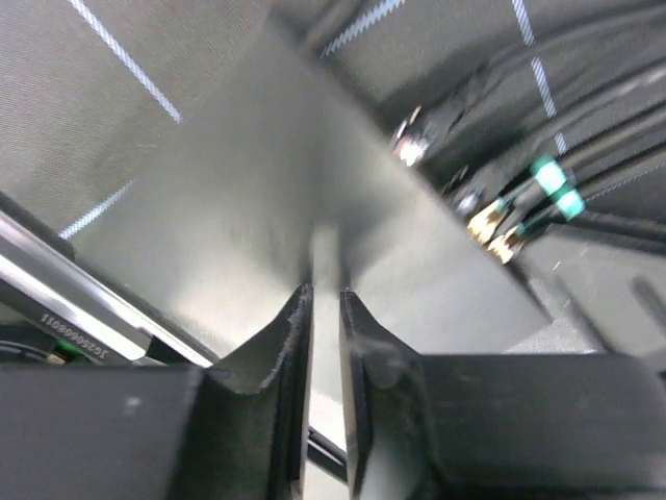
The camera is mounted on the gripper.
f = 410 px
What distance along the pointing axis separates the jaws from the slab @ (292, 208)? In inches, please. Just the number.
0.9
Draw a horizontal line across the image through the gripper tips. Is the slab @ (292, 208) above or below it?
Above.
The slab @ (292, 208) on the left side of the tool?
Yes.
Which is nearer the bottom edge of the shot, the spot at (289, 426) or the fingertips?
The spot at (289, 426).
